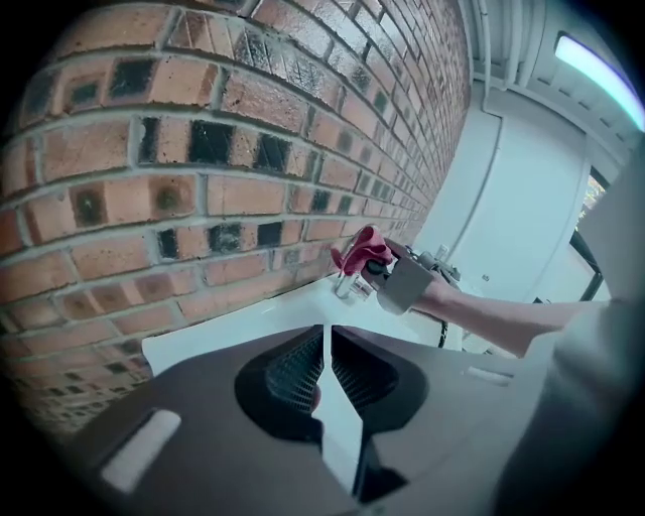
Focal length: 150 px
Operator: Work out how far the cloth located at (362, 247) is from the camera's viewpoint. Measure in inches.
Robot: 10.2in or so.
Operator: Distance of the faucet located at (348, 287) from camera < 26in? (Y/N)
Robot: Y
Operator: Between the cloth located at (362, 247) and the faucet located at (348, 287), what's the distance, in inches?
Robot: Looks like 8.6in.
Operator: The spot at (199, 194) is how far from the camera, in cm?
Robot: Somewhere near 13.9cm.
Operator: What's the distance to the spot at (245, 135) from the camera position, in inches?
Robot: I'd say 5.4in.
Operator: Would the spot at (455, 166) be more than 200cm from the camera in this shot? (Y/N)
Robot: N
